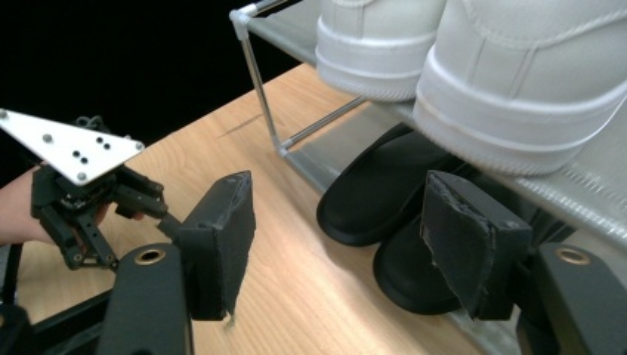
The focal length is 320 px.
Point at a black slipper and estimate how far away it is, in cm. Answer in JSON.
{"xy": [368, 203], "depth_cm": 34.5}
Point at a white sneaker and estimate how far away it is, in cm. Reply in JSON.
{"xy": [521, 92], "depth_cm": 12.5}
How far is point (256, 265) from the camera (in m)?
0.359
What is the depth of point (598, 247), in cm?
31.4
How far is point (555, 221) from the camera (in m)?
0.304
